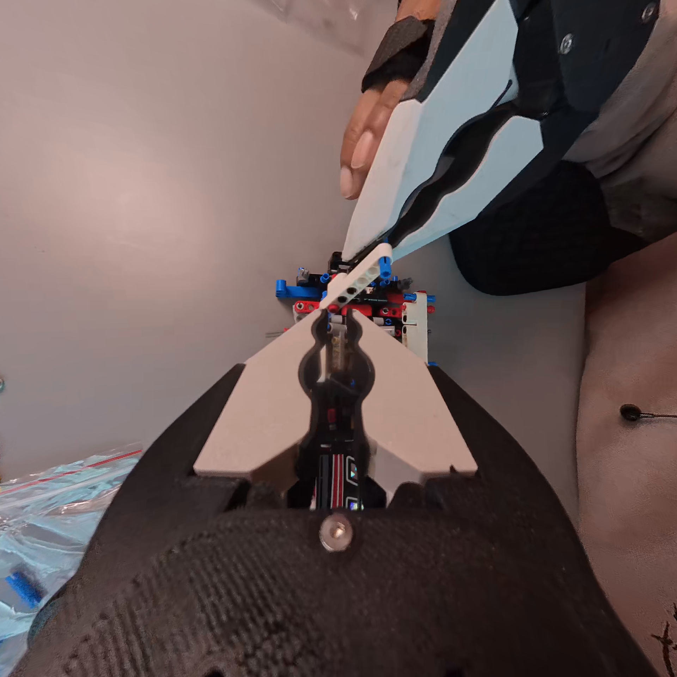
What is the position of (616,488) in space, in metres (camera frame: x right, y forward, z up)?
(0.240, 0.245, -0.129)

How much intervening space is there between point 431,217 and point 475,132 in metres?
0.044

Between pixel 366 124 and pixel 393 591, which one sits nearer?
pixel 393 591

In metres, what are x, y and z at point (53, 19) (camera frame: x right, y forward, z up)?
(-0.204, 0.203, 0.228)

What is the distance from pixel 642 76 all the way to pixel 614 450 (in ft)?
0.974

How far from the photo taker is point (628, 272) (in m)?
0.279

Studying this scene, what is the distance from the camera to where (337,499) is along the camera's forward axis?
0.494 ft

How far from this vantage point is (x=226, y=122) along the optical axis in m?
0.227

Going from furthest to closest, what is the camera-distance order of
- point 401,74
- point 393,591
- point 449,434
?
point 401,74 > point 449,434 > point 393,591

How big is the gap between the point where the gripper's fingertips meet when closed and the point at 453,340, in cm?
15.0

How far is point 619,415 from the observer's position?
25.2 centimetres

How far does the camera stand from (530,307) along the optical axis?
283 mm

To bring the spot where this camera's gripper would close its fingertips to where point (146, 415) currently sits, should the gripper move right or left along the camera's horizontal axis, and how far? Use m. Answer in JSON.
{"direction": "left", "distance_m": 0.131}

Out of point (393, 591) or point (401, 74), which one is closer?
point (393, 591)

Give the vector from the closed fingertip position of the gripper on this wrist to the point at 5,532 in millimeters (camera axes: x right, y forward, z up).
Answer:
(-189, 8, -124)

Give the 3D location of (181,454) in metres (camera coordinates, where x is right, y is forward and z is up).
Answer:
(-0.037, 0.067, -0.027)

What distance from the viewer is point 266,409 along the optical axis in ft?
0.260

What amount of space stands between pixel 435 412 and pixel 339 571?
0.150ft

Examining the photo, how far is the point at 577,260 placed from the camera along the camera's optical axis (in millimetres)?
278

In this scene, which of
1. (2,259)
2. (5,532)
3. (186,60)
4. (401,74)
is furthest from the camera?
(186,60)

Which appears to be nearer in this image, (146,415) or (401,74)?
(401,74)

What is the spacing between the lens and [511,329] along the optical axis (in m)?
0.275

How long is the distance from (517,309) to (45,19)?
1.440 ft

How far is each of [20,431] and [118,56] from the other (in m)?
0.272

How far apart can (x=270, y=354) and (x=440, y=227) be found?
0.099 meters

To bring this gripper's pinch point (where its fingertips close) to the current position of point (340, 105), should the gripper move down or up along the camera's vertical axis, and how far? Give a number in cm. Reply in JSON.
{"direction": "up", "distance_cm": 19.3}

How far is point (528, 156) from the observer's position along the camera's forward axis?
0.434ft
